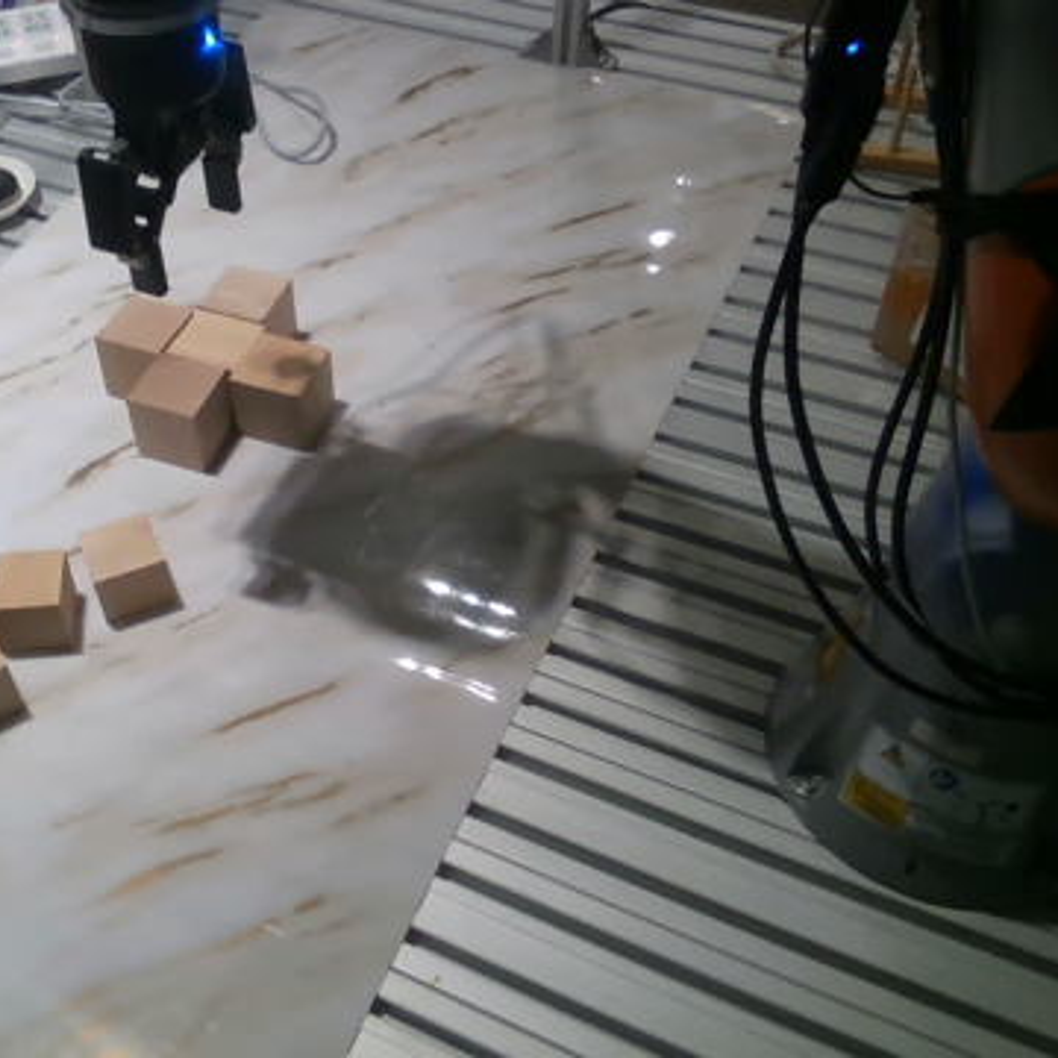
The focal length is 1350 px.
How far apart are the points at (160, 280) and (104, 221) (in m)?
0.053
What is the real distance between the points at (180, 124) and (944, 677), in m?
0.508
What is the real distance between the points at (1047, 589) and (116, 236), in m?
0.519
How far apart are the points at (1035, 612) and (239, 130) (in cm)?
52.8
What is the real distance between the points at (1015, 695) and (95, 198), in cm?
54.2
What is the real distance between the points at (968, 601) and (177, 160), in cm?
48.3
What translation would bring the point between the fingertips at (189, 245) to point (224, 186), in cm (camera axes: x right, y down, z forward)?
2.1, -4.0, 1.2
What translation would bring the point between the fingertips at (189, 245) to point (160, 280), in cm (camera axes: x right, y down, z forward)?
-1.2, 2.9, -3.9
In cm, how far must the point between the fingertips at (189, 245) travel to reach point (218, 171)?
5.1
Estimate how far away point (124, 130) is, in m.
0.746
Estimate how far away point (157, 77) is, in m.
0.716
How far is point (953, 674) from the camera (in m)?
0.675
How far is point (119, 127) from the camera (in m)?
0.745
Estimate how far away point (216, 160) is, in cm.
84.0
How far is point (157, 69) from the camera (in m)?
0.713
